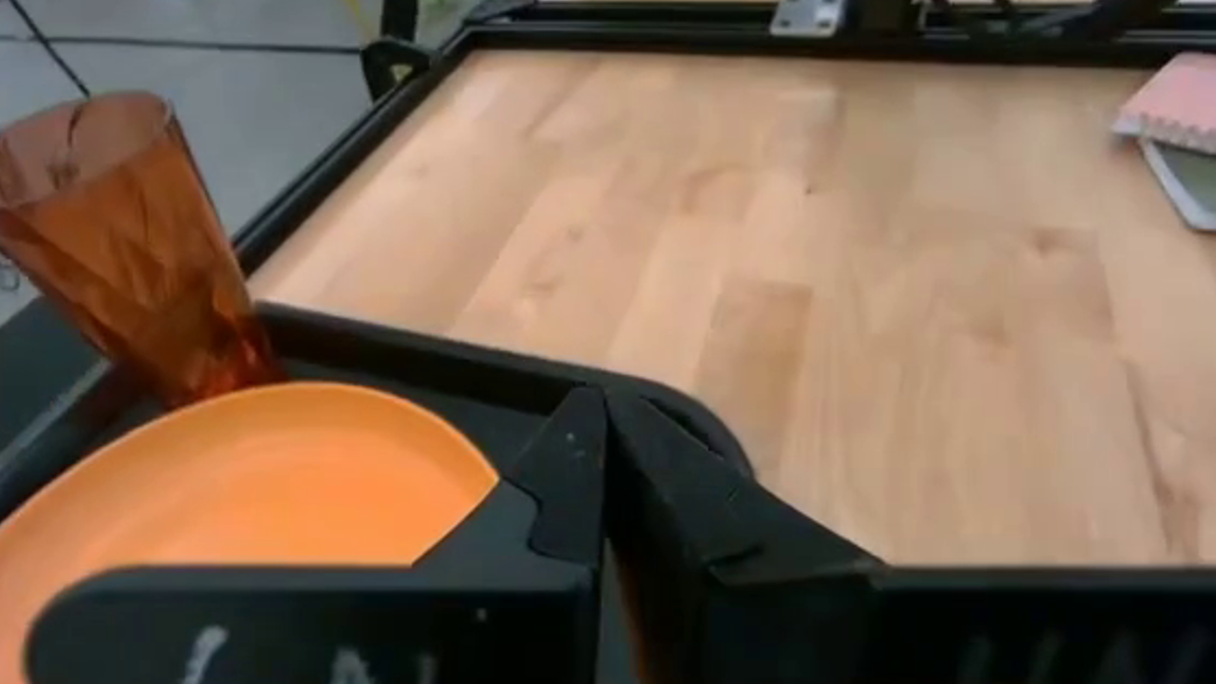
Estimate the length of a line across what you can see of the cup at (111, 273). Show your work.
Physical size: about 14.6 cm
Opposite edges: (43, 112), (166, 401)
Apparent size = sqrt((166 - 43)^2 + (401 - 112)^2) = 314 px
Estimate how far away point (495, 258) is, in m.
0.466
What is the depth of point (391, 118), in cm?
61.7
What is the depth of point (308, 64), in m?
3.187
